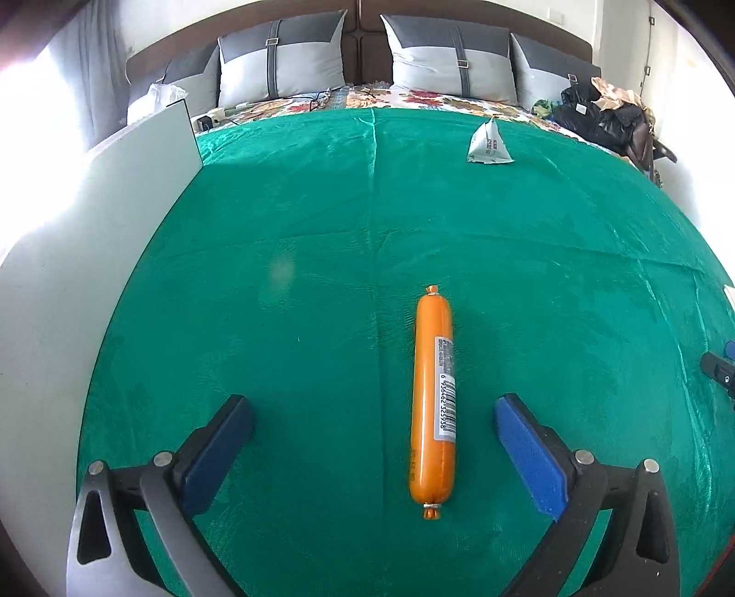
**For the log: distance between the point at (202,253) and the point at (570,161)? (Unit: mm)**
Straight line: 469 millimetres.

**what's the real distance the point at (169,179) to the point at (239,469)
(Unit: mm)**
roughly 277 millimetres

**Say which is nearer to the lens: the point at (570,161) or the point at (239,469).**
The point at (239,469), by the look of it.

